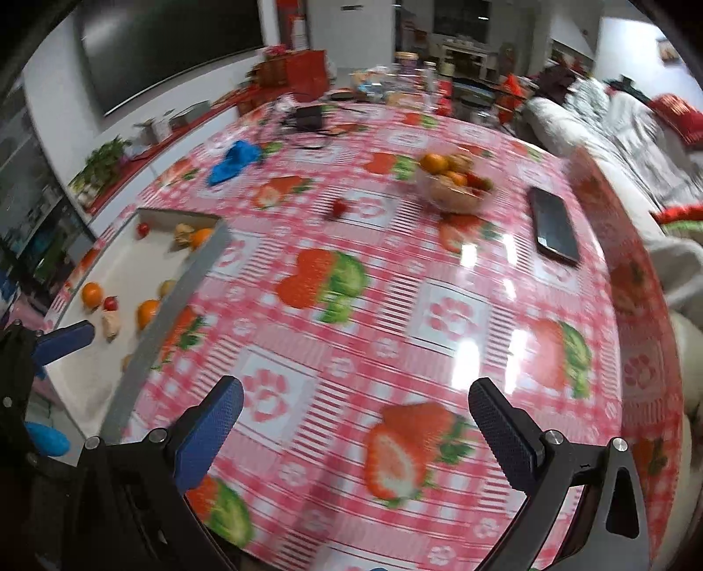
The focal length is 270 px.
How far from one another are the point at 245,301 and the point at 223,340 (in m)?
0.045

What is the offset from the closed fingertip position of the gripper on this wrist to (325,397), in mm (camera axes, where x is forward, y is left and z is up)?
(69, 23, -38)

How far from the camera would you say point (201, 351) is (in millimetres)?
219

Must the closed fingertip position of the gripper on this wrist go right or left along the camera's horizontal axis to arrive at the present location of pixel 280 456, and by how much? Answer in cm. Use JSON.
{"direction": "left", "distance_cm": 5.5}

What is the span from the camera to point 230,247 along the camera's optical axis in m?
0.291

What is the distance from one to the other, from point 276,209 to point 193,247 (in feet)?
0.380

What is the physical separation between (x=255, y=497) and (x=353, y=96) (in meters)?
1.021

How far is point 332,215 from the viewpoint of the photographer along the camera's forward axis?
1.023ft

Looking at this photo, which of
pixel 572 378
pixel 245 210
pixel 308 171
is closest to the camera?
pixel 572 378

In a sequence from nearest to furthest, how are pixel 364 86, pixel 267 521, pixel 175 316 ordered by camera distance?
pixel 267 521, pixel 175 316, pixel 364 86

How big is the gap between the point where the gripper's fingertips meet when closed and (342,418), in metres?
0.079

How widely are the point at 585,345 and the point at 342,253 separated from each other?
0.283m

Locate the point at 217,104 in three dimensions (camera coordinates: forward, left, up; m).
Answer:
(1.608, 1.146, 1.641)

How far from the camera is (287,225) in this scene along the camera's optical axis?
0.997ft

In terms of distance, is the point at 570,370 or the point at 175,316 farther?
the point at 175,316

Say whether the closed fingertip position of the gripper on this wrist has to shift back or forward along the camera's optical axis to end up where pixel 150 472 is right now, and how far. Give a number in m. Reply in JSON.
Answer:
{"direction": "back", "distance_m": 0.084}

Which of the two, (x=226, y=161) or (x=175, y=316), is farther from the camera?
(x=226, y=161)

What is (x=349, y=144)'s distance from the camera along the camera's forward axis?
1.381ft

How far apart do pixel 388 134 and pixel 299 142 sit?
16.9 centimetres

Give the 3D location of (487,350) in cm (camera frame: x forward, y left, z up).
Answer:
(21.4, -11.6, -4.3)

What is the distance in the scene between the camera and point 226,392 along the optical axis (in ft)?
0.306

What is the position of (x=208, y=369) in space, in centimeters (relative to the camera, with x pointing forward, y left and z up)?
(20.9, 12.8, -6.1)

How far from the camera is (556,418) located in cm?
17.3

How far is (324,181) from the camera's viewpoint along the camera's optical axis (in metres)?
0.353

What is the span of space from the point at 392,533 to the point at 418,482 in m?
0.044

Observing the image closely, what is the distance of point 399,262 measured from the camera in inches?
10.61

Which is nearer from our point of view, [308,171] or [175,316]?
[175,316]
